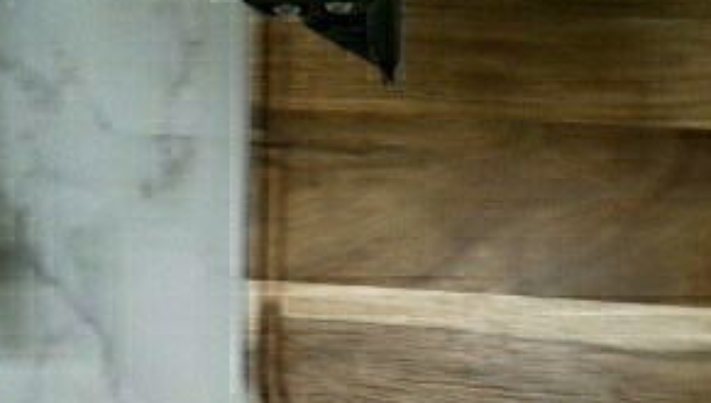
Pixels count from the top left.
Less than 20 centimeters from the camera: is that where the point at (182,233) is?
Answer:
no
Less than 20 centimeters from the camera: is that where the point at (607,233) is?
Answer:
no
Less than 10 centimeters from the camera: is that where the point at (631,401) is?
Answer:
no
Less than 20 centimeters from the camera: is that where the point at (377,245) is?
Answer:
no
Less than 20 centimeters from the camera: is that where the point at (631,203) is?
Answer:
no
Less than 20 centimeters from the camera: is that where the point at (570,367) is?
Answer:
no
